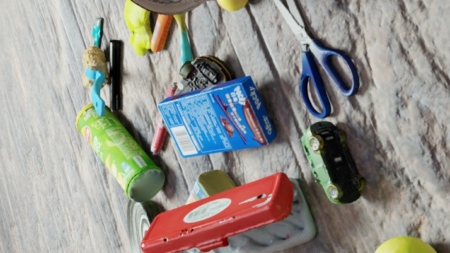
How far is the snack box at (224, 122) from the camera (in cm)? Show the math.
Edge pixels: (169, 133), (265, 107)
Actual size across the view ≈ 12.8 cm
Size in pixels = sqrt((265 - 169)^2 + (133 - 107)^2) = 99 px
Focal length ≈ 580 px
Depth = focal length * actual size / size in pixels = 580 * 12.8 / 99 = 75.0 cm
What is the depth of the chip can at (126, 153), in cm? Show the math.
Edge pixels: (82, 108), (156, 194)
Actual size across the view ≈ 19.9 cm
Size in pixels = sqrt((156 - 82)^2 + (194 - 108)^2) = 113 px
Depth = focal length * actual size / size in pixels = 580 * 19.9 / 113 = 102.1 cm
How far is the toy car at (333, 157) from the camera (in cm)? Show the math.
Edge pixels: (315, 122), (350, 203)
Actual size across the view ≈ 9.3 cm
Size in pixels = sqrt((350 - 315)^2 + (203 - 122)^2) = 88 px
Depth = focal length * actual size / size in pixels = 580 * 9.3 / 88 = 61.3 cm
